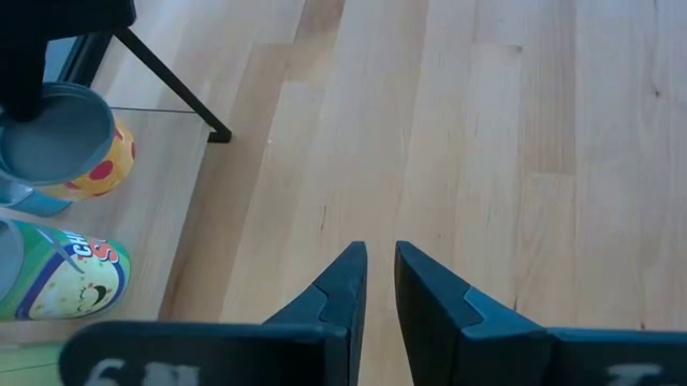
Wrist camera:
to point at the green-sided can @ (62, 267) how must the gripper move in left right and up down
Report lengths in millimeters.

Shift 192 millimeters to the left and 62 millimeters down.

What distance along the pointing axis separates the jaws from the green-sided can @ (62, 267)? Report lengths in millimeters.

94 millimeters along the approach axis.

